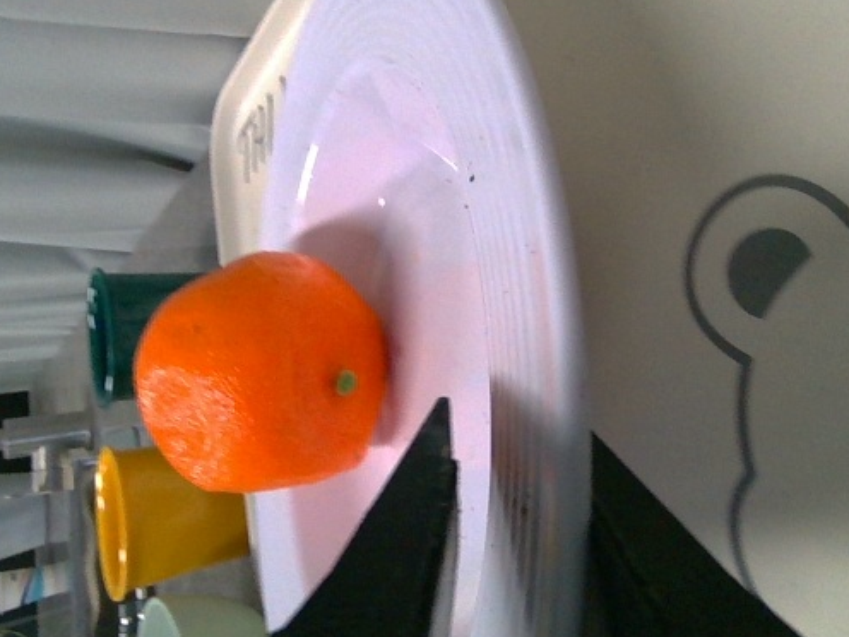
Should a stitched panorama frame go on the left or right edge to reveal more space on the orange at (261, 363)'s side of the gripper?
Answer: Left
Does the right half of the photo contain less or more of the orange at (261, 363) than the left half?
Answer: Less
